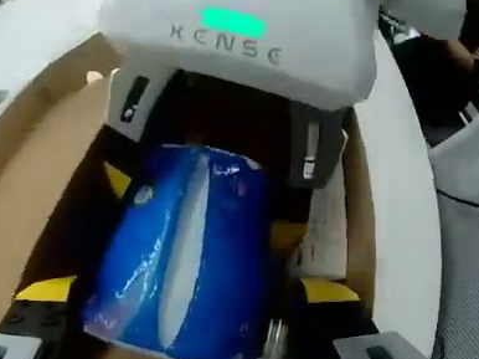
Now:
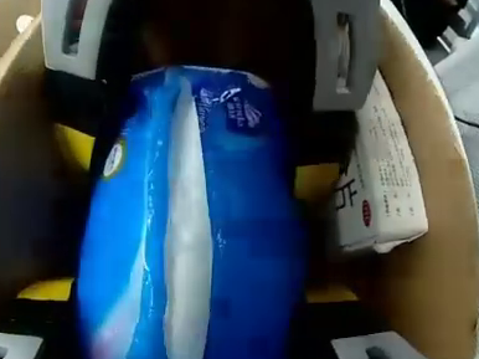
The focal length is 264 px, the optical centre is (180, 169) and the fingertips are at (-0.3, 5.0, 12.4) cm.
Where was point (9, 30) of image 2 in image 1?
[78, 77]
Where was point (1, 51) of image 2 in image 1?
[69, 91]
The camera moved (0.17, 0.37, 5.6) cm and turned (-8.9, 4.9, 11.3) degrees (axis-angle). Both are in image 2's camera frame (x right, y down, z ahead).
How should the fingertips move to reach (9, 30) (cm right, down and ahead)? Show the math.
Match in image 1: (78, 77)
Lens distortion: too large to triangulate
Estimated depth ≈ 15.4 cm
Right of the camera ≈ -13.5 cm
Down from the camera ≈ -11.0 cm
Offset = (right, down, depth) − fingertips = (-13.5, -11.0, 15.4) − (-0.3, 5.0, 12.4) = (-13.2, -16.0, 3.0) cm
Would the fingertips close on that exact spot? no
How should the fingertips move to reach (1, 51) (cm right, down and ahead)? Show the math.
Match in image 1: (69, 91)
Lens distortion: too large to triangulate
Estimated depth ≈ 17.1 cm
Right of the camera ≈ -15.4 cm
Down from the camera ≈ -10.1 cm
Offset = (right, down, depth) − fingertips = (-15.4, -10.1, 17.1) − (-0.3, 5.0, 12.4) = (-15.1, -15.1, 4.7) cm
Would the fingertips close on that exact spot? no
